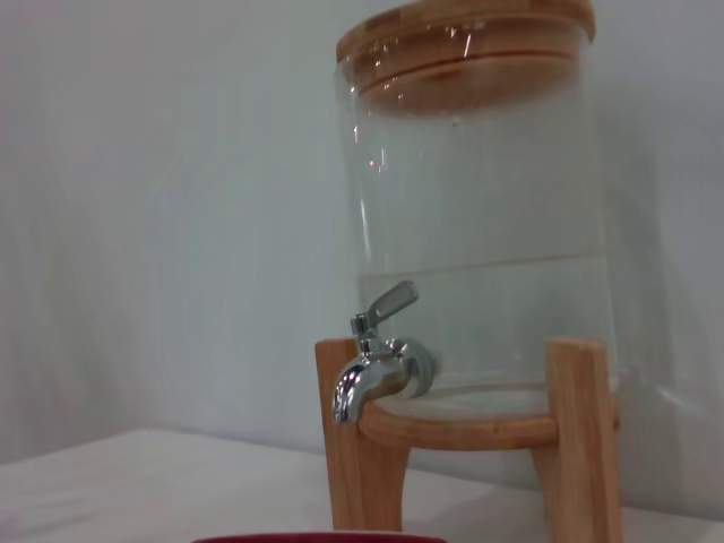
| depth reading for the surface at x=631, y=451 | 19.4 in |
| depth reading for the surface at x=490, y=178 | 14.2 in |
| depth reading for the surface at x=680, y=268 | 18.1 in |
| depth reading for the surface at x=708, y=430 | 18.0 in |
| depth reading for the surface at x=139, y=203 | 35.4 in |
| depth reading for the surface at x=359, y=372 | 13.9 in |
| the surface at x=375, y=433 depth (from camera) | 15.3 in |
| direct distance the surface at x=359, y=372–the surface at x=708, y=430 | 10.1 in |
